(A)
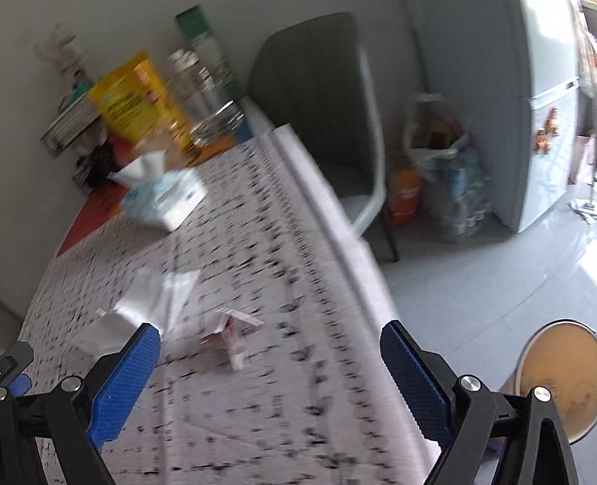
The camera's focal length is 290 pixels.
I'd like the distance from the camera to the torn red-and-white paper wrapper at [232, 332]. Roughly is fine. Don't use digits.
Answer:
Twenty-three centimetres.
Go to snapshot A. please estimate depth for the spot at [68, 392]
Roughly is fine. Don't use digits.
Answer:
Six centimetres.
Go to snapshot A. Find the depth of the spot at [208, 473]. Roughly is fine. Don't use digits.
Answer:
Sixteen centimetres.
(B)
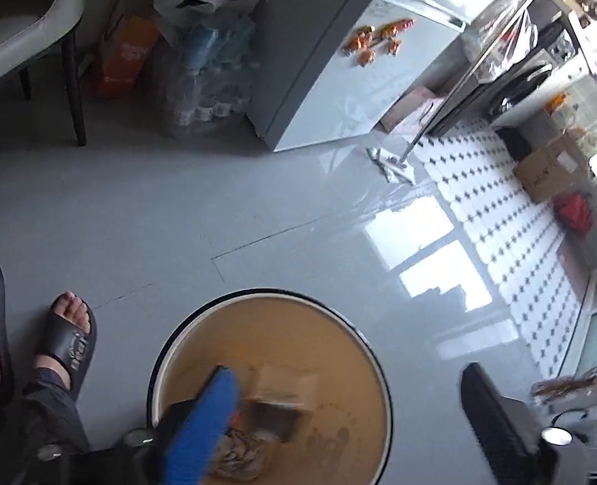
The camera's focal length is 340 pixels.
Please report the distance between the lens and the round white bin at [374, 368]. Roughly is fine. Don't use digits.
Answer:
Thirty-three centimetres.
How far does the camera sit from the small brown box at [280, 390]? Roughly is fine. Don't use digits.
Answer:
Forty-five centimetres.
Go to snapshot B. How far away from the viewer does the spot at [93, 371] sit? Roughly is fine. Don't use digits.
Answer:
Fifty-four centimetres.
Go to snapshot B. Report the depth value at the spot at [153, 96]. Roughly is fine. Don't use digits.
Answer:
Eighty-six centimetres.
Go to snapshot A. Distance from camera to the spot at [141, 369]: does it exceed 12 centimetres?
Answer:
Nope.
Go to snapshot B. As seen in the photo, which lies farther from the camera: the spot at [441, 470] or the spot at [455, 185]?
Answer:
The spot at [455, 185].
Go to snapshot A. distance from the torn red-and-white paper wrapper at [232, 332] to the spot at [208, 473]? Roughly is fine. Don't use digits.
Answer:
Twelve centimetres.
